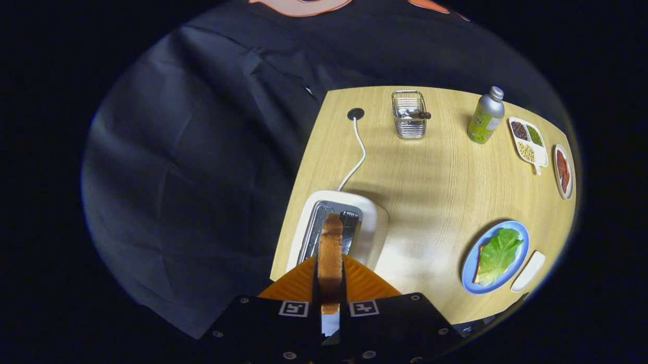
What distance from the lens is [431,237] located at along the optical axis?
0.311 m

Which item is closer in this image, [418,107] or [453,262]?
[453,262]

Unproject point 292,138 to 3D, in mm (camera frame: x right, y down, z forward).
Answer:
(-176, -279, 930)

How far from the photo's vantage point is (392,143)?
43.1 centimetres

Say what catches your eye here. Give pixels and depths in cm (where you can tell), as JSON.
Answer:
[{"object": "blue plate", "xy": [468, 263]}, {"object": "lettuce leaf", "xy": [499, 253]}, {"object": "white toaster", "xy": [375, 227], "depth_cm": 22.4}]

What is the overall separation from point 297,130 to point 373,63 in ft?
1.963

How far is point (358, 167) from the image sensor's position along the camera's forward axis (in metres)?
0.462

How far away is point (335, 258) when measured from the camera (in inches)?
4.37

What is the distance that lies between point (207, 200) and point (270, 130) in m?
0.528

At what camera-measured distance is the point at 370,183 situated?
43.0cm

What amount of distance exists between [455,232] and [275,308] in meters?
0.393

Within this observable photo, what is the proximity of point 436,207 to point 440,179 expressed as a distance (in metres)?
0.078

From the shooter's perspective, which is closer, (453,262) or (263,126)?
(453,262)

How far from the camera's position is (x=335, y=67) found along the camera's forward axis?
0.680m

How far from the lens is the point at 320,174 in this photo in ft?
1.697

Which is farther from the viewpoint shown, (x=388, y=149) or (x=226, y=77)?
(x=226, y=77)

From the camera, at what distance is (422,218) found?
33.7cm

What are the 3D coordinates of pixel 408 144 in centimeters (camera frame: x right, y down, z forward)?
(22.3, -11.7, 40.7)
